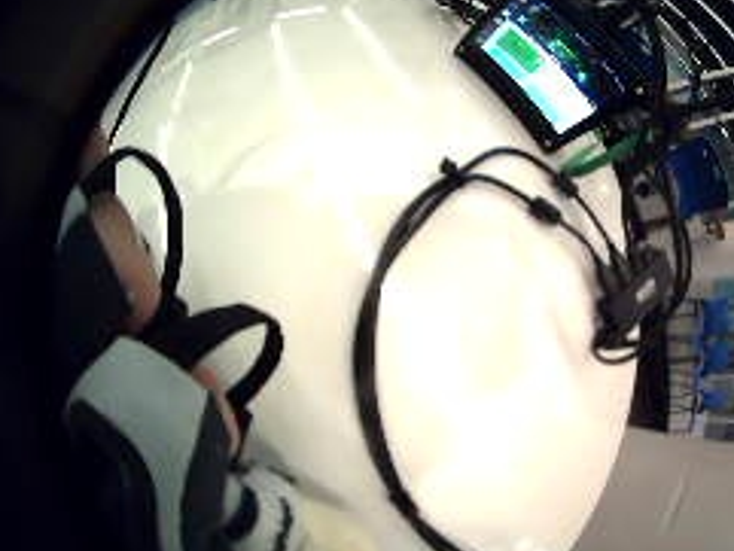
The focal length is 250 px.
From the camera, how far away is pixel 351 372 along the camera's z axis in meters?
0.080

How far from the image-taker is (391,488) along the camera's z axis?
0.233 feet

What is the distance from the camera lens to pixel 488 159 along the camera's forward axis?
0.121m

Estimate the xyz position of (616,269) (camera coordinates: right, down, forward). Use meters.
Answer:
(0.168, -0.009, 0.110)

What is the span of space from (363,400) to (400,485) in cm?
3.8

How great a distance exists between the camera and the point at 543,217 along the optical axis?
11.3cm

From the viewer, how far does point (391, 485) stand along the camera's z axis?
0.233 ft

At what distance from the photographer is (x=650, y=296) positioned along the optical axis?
0.303ft

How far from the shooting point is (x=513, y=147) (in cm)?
11.9

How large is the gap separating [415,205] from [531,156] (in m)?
0.103

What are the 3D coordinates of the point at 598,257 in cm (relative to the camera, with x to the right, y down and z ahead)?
(15.1, -1.6, 11.6)

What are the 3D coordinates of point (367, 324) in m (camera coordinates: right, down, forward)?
(0.000, 0.016, 0.081)

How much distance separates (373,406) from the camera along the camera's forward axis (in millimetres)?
76

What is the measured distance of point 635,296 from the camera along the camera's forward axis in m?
0.098
